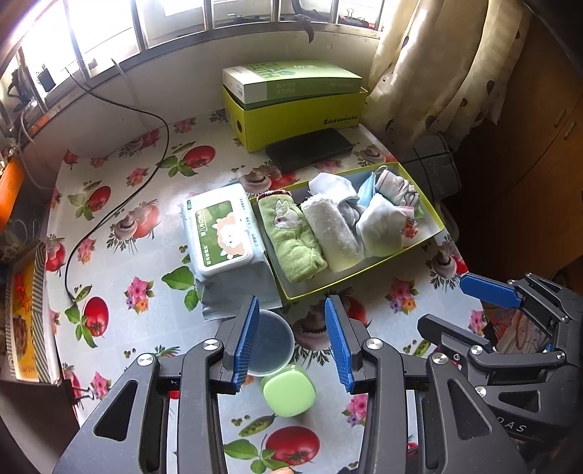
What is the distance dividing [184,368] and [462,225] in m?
1.046

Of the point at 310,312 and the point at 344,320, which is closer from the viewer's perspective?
the point at 344,320

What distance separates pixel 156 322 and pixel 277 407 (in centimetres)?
20.0

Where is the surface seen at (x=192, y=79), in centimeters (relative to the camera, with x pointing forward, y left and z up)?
(35.2, 21.2, 35.7)

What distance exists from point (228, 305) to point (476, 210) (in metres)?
0.943

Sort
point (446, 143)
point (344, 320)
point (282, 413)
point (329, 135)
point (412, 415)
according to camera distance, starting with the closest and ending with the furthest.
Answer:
point (344, 320)
point (282, 413)
point (412, 415)
point (329, 135)
point (446, 143)

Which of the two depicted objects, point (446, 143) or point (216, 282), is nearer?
point (216, 282)

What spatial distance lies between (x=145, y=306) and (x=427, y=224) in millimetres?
477

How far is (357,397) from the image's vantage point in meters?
0.232

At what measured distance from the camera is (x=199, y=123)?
1.457 ft

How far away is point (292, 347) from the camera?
0.681ft

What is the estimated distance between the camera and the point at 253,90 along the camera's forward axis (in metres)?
0.287

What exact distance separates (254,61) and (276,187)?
1.034ft

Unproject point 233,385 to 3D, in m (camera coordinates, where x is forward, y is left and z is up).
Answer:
(0.066, 0.020, -0.049)

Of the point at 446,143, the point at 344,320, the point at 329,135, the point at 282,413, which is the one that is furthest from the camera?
the point at 446,143

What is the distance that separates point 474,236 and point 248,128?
3.033 feet

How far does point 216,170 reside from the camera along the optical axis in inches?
14.93

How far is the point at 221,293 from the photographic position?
24.6cm

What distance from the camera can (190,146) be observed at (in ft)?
1.338

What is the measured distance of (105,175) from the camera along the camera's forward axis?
372 mm

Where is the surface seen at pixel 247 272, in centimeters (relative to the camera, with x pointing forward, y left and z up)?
(24.5, 4.7, -3.1)

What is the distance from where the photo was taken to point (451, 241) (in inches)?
12.96

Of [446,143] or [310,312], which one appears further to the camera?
[446,143]
